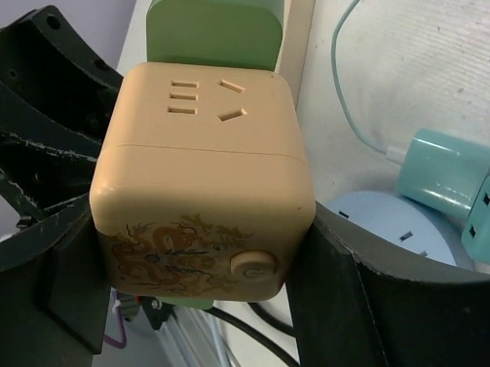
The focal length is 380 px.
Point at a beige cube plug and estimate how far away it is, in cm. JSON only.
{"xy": [203, 200], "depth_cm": 9.0}
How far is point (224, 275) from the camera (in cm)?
10.9
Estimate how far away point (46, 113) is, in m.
0.202
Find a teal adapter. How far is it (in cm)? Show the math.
Pixel: (445, 168)
Edges: (439, 210), (462, 140)
Size in pixels = sqrt((462 - 439)**2 + (210 - 140)**2) = 74 px
True size ~ 4.1 cm
Distance = focal length * true size / size in pixels = 380 * 4.1 / 74 = 21.1 cm
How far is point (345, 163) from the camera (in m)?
0.289
